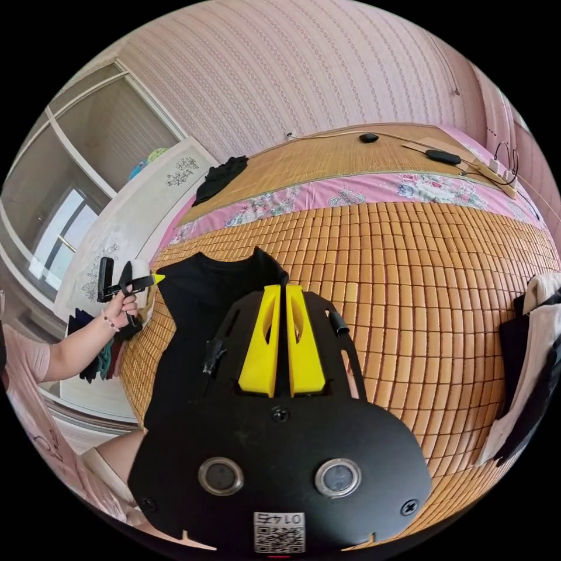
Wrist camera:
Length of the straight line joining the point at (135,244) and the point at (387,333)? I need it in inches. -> 76.8
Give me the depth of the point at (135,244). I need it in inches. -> 47.5
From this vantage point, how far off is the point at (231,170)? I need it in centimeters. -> 139.4
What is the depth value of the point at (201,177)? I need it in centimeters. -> 165.2
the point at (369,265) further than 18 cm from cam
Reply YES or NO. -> YES
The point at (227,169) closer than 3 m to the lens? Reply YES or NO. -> YES
